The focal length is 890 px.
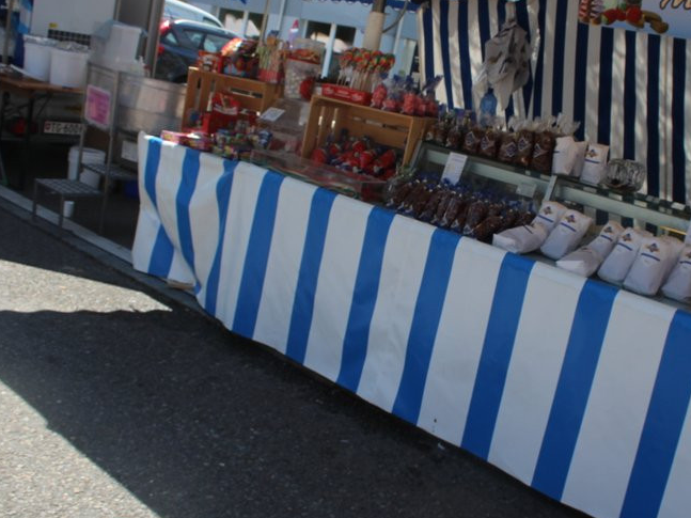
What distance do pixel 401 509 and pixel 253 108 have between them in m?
3.92

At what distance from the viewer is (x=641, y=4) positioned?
4.80 m

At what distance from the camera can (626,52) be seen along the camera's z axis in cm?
748

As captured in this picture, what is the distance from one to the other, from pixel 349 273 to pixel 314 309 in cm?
32

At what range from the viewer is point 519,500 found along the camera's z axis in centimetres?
387

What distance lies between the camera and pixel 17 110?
860 cm

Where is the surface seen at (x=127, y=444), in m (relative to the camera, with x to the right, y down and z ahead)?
(-0.89, 0.76, 3.83)

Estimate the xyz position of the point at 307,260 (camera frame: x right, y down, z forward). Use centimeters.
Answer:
(-20, 0, 474)

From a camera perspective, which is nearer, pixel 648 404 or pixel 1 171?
pixel 648 404

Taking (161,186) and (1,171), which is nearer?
(161,186)

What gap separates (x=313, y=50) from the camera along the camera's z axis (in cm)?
632

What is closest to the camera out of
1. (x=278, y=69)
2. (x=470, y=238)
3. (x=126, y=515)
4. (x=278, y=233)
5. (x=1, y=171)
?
(x=126, y=515)

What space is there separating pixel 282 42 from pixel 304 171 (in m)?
1.72

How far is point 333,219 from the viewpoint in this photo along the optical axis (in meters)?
4.60

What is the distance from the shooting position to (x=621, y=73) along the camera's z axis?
7566 mm

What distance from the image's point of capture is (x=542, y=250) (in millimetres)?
4159

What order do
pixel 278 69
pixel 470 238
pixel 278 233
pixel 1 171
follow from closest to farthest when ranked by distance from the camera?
pixel 470 238 < pixel 278 233 < pixel 278 69 < pixel 1 171

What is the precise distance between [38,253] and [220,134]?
1728mm

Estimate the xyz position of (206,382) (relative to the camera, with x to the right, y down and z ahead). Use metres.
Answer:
(-0.69, 0.62, 4.61)

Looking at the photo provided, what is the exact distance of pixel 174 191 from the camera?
5.58m

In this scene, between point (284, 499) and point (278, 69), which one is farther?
point (278, 69)

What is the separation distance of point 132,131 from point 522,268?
433 cm

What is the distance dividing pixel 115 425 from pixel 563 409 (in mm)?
1915
